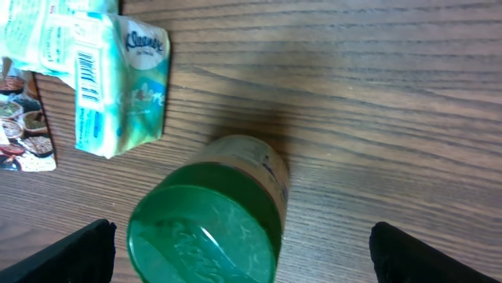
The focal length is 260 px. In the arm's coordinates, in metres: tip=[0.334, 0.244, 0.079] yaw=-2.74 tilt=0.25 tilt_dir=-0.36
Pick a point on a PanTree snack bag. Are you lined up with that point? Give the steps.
PanTree snack bag: pixel (27, 149)
Where the gripper would land: (249, 230)
Offset right in the image: about -0.194 m
Offset up in the image: about -0.001 m
Image right, in the arm's axes = (cos(yaw), sin(yaw)) = (cos(-2.74), sin(-2.74)) = (-0.920, -0.391)
Image up, in the arm's axes = (-sin(yaw), cos(yaw)) = (0.391, -0.920)
Move = offset right * image right + offset up * image up = -0.194 * (-0.920, -0.391) + (-0.001) * (0.391, -0.920) = (0.178, 0.077) m
New position = tip + move = (0.334, 0.244) + (0.178, 0.077) = (0.512, 0.321) m
Distance to move = sqrt(0.178^2 + 0.077^2) = 0.194 m
Lined up (within 0.02 m)? 0.194 >= 0.02, so no
